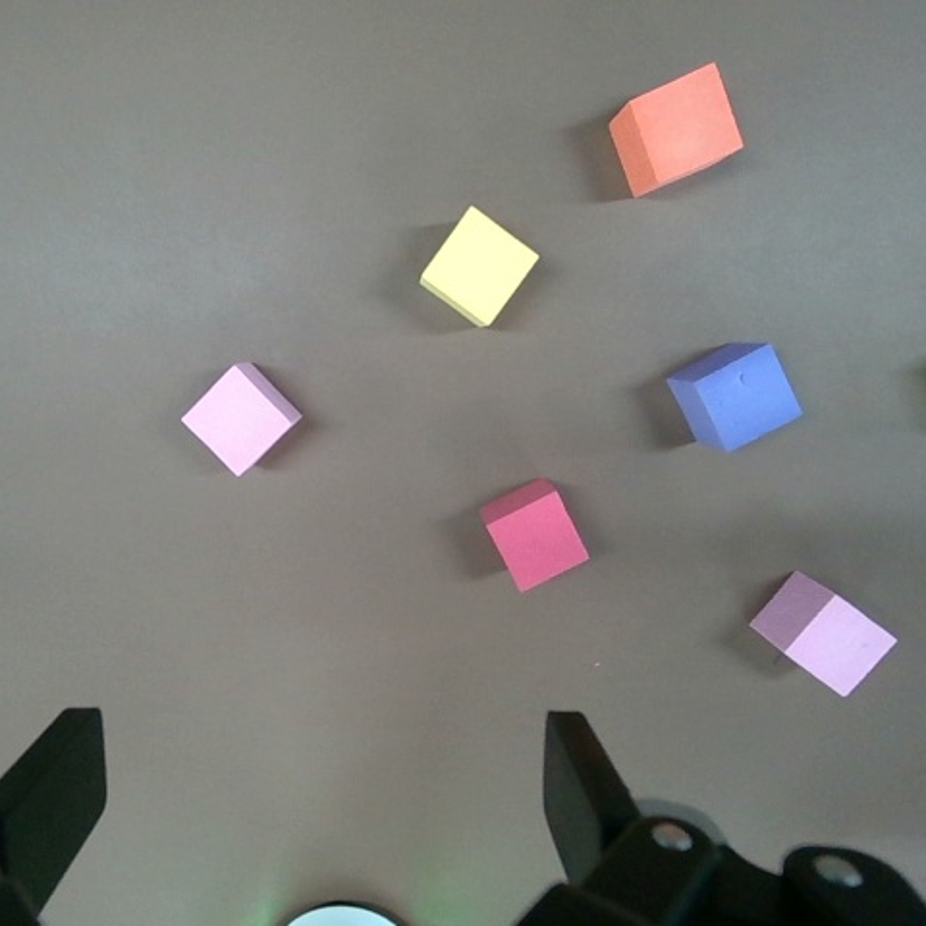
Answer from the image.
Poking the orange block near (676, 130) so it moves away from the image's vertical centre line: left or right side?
Left.

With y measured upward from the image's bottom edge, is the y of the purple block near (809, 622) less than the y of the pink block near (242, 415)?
Yes.

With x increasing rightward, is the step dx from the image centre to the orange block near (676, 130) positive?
Yes.

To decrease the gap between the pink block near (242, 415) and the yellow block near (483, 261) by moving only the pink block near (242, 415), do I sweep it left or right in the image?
Right.

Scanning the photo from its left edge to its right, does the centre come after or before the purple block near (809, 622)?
Before.

